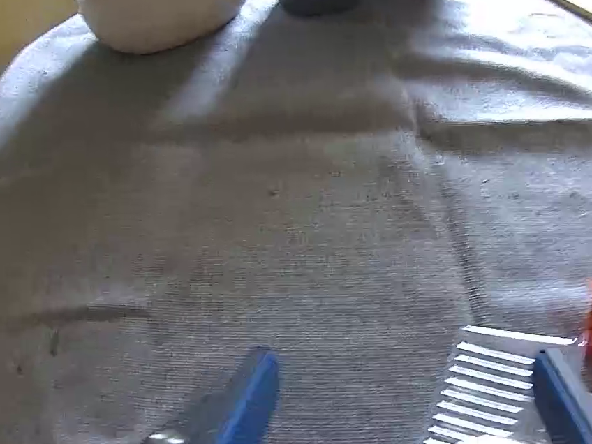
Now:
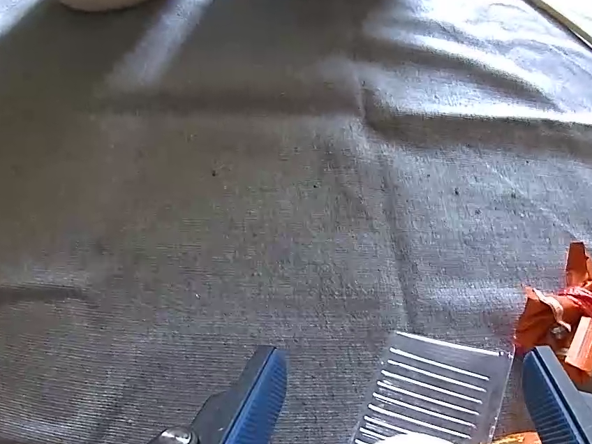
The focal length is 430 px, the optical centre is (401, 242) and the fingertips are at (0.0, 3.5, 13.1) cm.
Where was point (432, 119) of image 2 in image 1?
[484, 127]
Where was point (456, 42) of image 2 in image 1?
[500, 53]
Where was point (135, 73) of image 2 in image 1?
[187, 107]
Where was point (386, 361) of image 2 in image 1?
[453, 367]
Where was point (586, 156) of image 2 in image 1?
out of view
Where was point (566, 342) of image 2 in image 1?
out of view
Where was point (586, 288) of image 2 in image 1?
out of view
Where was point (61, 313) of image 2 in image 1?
[121, 331]
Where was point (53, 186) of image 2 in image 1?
[111, 214]
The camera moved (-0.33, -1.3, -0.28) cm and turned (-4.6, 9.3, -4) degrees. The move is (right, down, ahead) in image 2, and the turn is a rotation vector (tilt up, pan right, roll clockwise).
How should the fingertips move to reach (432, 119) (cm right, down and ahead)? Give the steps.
Match in image 1: (484, 127)
Lens distortion: small
Corrected for the turn = (484, 127) rotated by (4.6, -9.3, 4) degrees = (423, 95)
Disparity in y = 95 − 119 = -24 px
Pixels from centre = 95 − 242 = -147 px
Depth = (focal length × move down − pixels from centre × move ahead) / disparity = (430 × (-1.3) − (-147) × (-0.28)) / (-24) = (-559 − 41.16) / (-24) = -600.16 / (-24) = 25.0 cm
Right of the camera ≈ 1.9 cm
Down from the camera ≈ -7.4 cm
From the fingertips = (right, down, depth) − fingertips = (1.9, -7.4, 25.0) − (0.0, 3.5, 13.1) = (1.9, -10.9, 11.9) cm
Would the fingertips close on that exact spot? no
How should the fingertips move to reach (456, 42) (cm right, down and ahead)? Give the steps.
Match in image 1: (500, 53)
Lens distortion: significant, but it mostly cancels in the depth
Corrected for the turn = (500, 53) rotated by (4.6, -9.3, 4) degrees = (445, 21)
Disparity in y = 21 − 42 = -21 px
Pixels from centre = 21 − 242 = -221 px
Depth = (focal length × move down − pixels from centre × move ahead) / disparity = (430 × (-1.3) − (-221) × (-0.28)) / (-21) = (-559 − 61.88) / (-21) = -620.88 / (-21) = 29.6 cm
Right of the camera ≈ 4.1 cm
Down from the camera ≈ -15.1 cm
From the fingertips = (right, down, depth) − fingertips = (4.1, -15.1, 29.6) − (0.0, 3.5, 13.1) = (4.1, -18.6, 16.5) cm
Would the fingertips close on that exact spot? no
